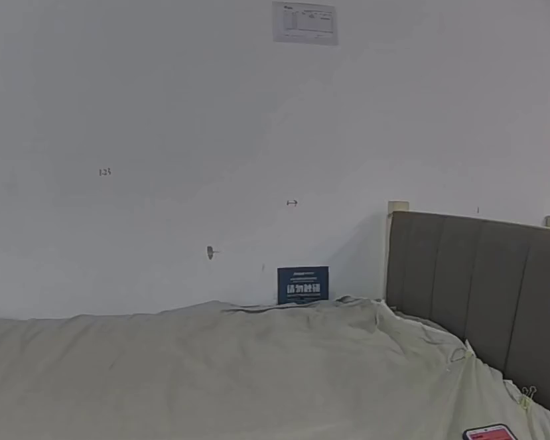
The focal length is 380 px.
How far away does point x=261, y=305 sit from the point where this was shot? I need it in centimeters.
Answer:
121.8 cm
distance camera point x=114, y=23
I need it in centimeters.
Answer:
113.8 cm
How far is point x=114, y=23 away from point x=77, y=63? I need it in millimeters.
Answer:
183 mm
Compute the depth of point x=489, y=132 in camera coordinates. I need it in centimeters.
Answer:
134.2 cm
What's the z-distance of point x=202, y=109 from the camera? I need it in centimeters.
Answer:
119.5 cm
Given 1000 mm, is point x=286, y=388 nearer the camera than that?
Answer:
yes
